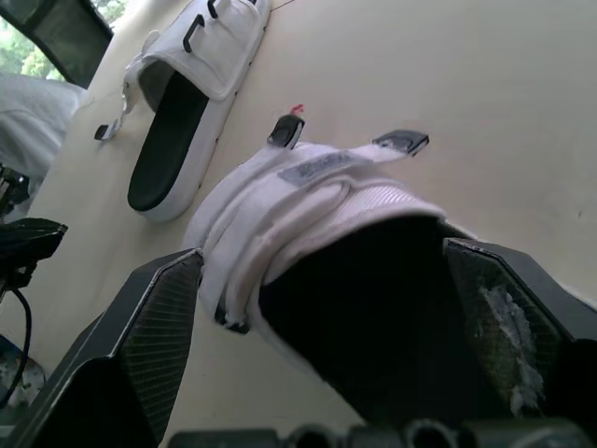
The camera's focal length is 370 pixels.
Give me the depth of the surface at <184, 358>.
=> about 8.6 centimetres
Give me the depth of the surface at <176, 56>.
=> about 30.0 centimetres
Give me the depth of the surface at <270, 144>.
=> about 16.3 centimetres
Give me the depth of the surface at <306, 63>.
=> about 28.8 centimetres
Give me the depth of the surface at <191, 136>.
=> about 31.2 centimetres
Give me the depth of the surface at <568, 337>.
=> about 5.7 centimetres
